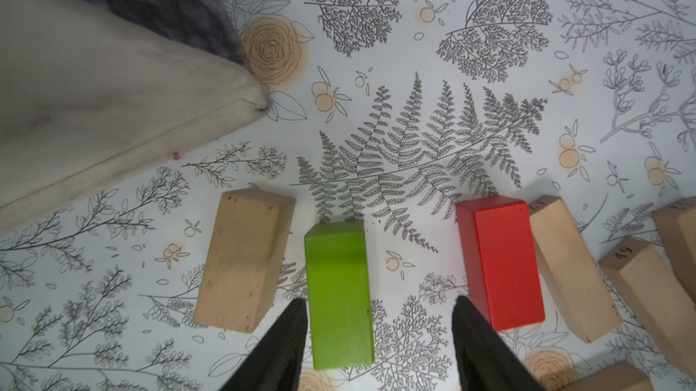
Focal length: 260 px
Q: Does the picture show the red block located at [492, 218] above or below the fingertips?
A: above
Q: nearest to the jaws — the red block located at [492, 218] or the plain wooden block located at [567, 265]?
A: the red block
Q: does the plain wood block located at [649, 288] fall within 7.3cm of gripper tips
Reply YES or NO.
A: NO
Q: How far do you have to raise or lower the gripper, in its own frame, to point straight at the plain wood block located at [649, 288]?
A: down 4.0cm
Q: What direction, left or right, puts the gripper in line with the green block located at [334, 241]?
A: left
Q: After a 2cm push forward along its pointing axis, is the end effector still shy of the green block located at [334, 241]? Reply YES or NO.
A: YES
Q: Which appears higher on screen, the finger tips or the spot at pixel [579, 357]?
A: the finger tips
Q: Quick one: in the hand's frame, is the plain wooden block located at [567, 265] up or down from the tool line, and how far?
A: down 2.7cm
